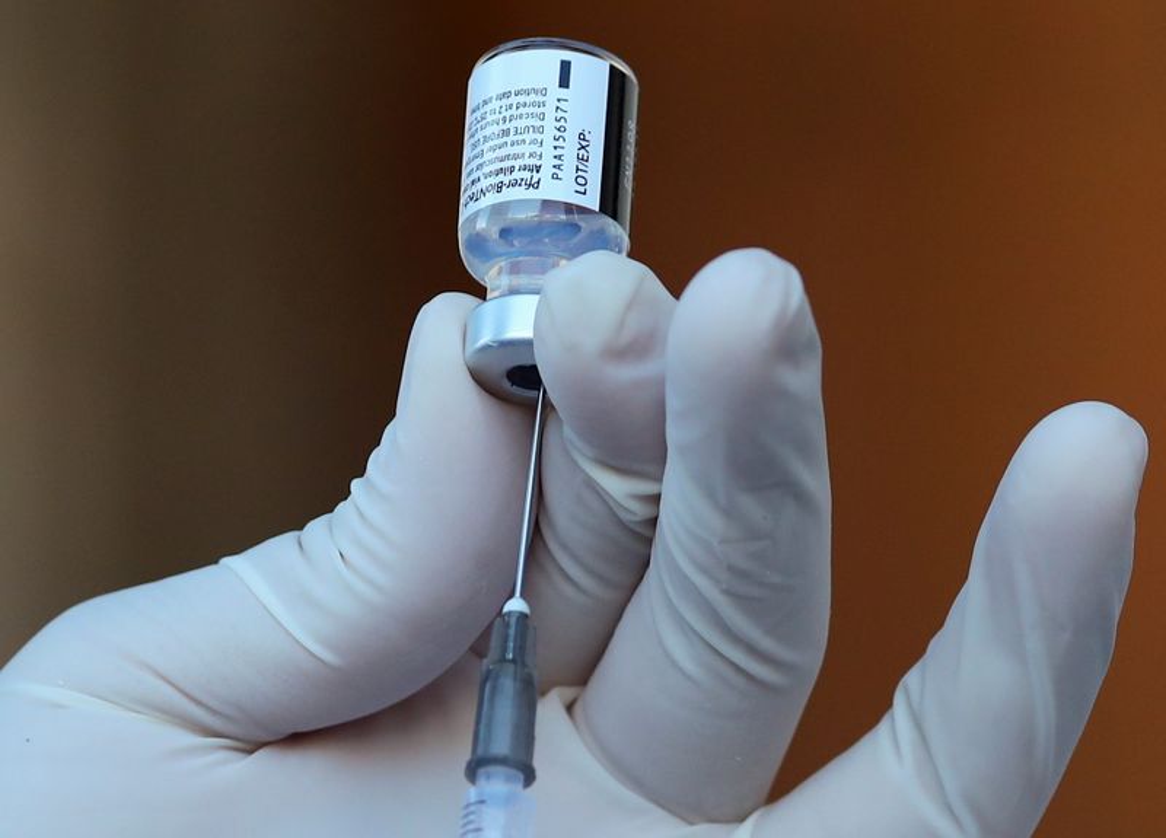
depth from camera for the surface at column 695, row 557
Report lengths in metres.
Somewhere near 0.207m.
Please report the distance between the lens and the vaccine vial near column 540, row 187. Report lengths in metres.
That's 0.212m.
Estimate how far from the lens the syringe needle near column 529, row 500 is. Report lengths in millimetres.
That's 215mm.
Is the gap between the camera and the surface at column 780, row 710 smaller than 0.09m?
no
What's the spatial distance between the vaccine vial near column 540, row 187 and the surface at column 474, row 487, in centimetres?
The distance is about 3.0cm.
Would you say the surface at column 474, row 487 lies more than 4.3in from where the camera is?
yes
